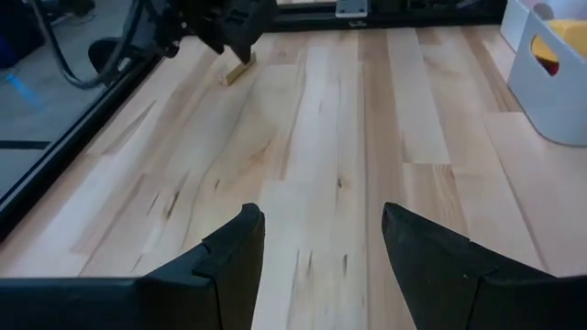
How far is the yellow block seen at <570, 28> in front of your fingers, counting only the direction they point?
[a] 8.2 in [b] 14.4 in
a
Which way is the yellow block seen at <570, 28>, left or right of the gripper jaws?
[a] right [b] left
a
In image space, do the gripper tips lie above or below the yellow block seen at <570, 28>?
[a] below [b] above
a
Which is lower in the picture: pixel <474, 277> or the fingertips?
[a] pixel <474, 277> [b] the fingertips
a
